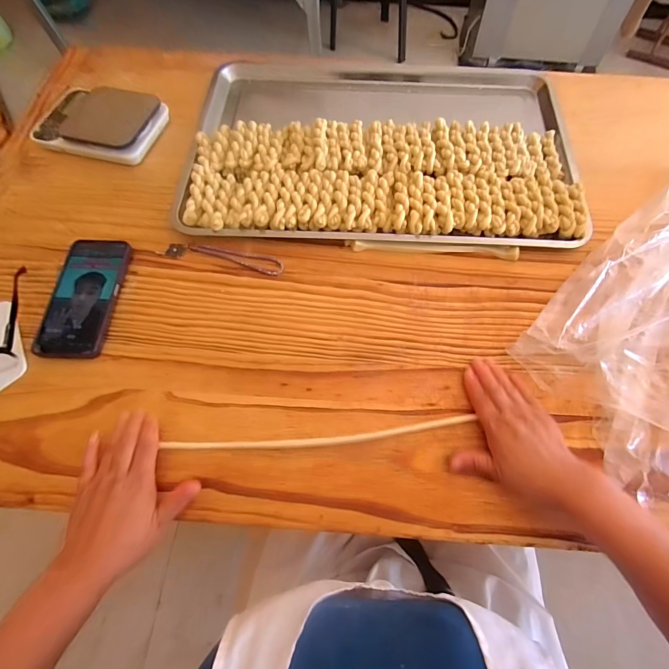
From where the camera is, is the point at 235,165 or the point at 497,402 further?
the point at 235,165

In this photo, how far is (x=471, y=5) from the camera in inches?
57.50

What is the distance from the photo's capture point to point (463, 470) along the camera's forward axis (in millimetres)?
350

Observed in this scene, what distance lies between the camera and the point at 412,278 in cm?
46.7

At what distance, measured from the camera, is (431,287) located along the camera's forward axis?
1.517 ft

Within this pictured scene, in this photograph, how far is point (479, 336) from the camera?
429mm

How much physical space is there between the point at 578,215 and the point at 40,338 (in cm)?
67.9

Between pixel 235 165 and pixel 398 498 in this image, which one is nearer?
pixel 398 498

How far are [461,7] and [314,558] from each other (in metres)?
2.021

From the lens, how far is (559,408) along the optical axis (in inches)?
15.20

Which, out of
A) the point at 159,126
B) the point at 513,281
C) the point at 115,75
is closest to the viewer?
the point at 513,281

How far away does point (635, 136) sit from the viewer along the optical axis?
1.828 feet

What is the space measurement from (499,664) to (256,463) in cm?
26.4

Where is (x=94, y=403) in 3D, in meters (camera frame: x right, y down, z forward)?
(-0.268, 0.079, 0.427)

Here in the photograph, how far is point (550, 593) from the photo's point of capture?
2.377 ft

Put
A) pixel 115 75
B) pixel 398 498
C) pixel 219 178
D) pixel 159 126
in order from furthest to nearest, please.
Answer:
1. pixel 115 75
2. pixel 159 126
3. pixel 219 178
4. pixel 398 498

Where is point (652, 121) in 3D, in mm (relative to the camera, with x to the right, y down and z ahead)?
(507, -336, 557)

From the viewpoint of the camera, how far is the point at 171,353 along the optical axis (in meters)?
0.447

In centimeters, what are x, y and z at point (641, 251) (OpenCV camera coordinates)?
(38.4, -10.3, 42.8)

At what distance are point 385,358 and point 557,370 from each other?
0.199m

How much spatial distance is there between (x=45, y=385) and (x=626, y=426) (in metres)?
0.640

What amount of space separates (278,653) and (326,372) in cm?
25.5

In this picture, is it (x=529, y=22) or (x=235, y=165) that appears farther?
(x=529, y=22)
